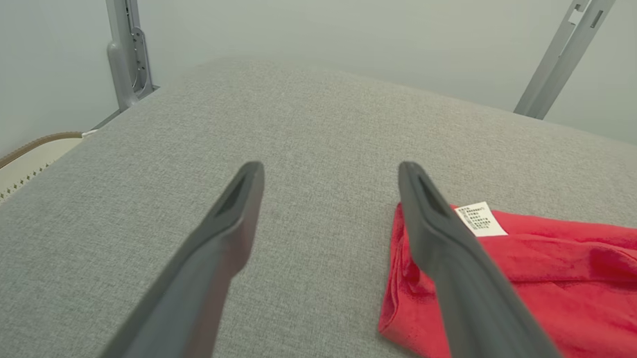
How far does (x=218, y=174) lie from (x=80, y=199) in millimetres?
108

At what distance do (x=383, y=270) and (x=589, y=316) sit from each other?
5.72 inches

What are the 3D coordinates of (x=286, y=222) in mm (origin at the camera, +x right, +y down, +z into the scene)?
(-24, 33, 265)

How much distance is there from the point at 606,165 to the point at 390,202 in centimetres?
30.1

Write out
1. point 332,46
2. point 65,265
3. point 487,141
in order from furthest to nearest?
point 332,46 → point 487,141 → point 65,265

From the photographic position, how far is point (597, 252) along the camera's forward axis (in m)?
0.244

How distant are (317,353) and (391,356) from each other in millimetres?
45

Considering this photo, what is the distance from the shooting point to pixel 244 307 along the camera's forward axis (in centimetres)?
21.9

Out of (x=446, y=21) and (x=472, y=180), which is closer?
(x=472, y=180)

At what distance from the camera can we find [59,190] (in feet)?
0.885

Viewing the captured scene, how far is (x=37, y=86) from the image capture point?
1.899 feet

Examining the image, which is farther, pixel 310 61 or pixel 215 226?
pixel 310 61

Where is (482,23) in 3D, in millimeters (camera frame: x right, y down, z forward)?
(344, -326, 675)

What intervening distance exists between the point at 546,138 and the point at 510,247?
0.877 feet

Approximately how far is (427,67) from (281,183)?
0.599 metres

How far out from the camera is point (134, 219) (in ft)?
0.830

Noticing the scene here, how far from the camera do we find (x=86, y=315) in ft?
0.676

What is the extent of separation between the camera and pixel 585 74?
2.276ft

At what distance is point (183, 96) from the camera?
1.316ft

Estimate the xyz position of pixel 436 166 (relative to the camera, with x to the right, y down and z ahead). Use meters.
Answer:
(0.119, -0.013, 0.338)

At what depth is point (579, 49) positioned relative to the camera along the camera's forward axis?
668 millimetres

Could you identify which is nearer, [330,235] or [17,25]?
[330,235]

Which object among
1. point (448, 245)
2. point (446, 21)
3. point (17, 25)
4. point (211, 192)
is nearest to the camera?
point (448, 245)
